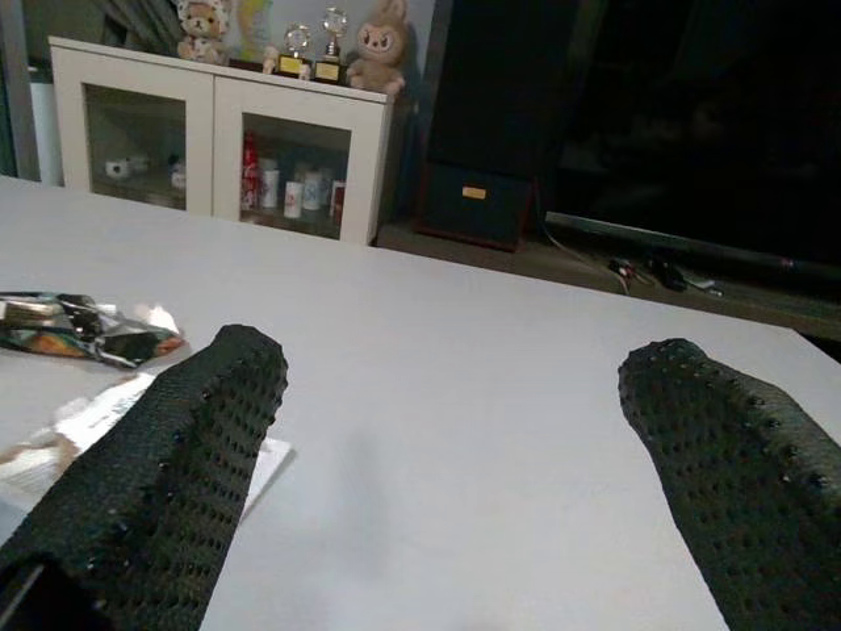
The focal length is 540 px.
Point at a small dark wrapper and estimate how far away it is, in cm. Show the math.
Location: (66, 325)
Edge pixels: (85, 357), (94, 302)
Apparent size = sqrt((94 - 85)^2 + (357 - 302)^2) = 56 px
Actual size: about 3.6 cm
Distance = focal length * actual size / apparent size = 540 * 3.6 / 56 = 34.7 cm
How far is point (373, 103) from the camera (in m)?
1.075
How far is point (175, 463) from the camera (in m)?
0.063
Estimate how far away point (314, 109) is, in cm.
109.4
